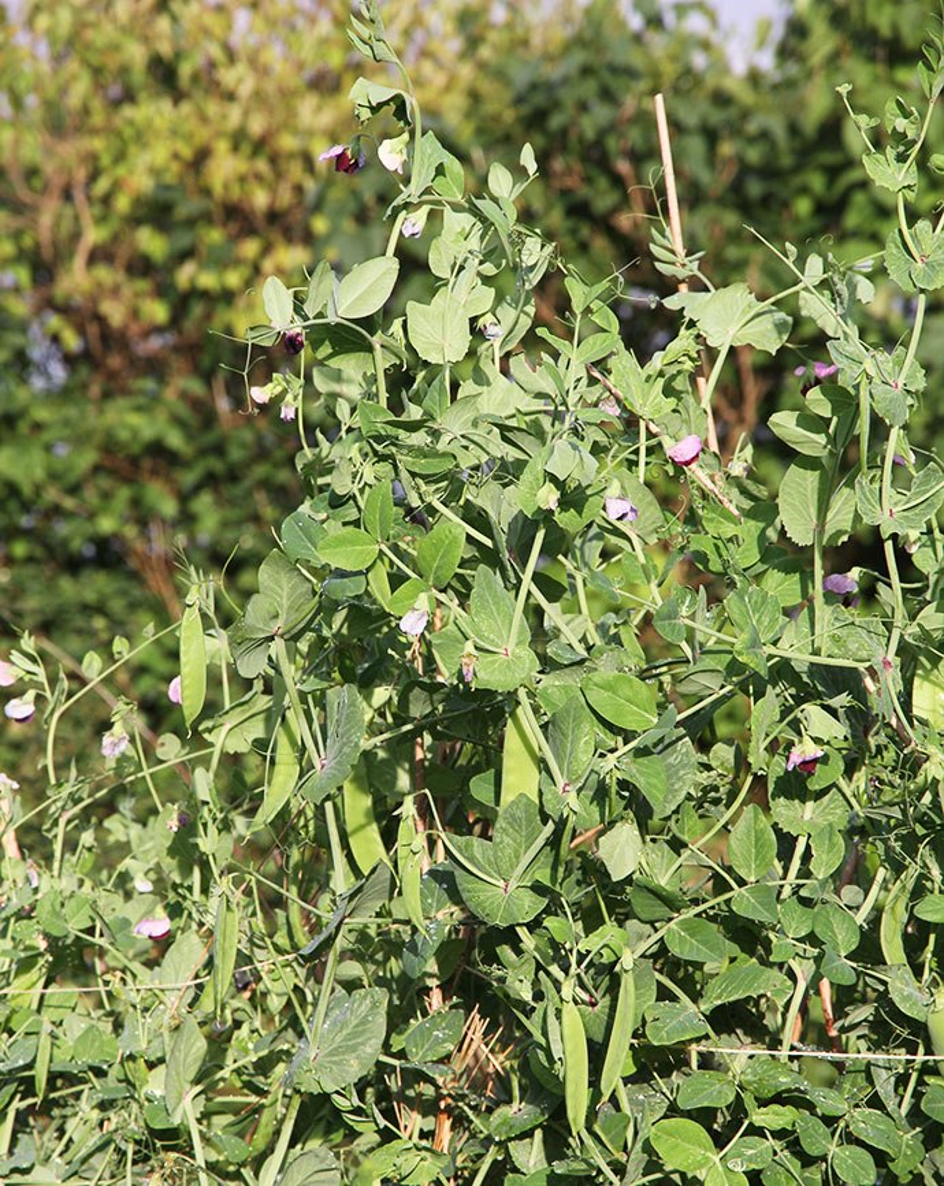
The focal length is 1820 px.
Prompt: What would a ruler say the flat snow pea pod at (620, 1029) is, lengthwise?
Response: 7.2 cm

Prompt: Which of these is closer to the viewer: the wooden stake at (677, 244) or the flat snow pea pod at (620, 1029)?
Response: the flat snow pea pod

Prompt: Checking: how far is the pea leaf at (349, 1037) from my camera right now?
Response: 91.1 cm

